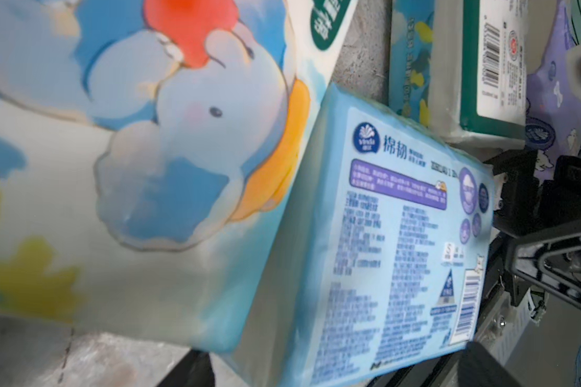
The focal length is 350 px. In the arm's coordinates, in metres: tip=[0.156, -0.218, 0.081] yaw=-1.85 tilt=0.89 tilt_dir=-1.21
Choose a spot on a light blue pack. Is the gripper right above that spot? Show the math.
Light blue pack: at (365, 302)
Going straight down, the gripper lands at: (301, 332)
Error right in the image ≈ 0.028 m
Error up in the image ≈ 0.002 m
Image right, in the arm's axes = (cos(yaw), sin(yaw)) = (cos(-1.85), sin(-1.85)) = (-0.276, -0.961)
Image up, in the arm's axes = (-sin(yaw), cos(yaw)) = (0.961, -0.276)
Move = error right × image right + error up × image up = 0.028 × (-0.276, -0.961) + 0.002 × (0.961, -0.276) = (-0.006, -0.027) m
Target = tip + move = (0.156, -0.218) + (-0.006, -0.027) = (0.150, -0.245) m
Distance to move = √((-0.006)² + (-0.027)²) = 0.028 m
Lined up (within 0.02 m)? 0.028 ≥ 0.02, so no
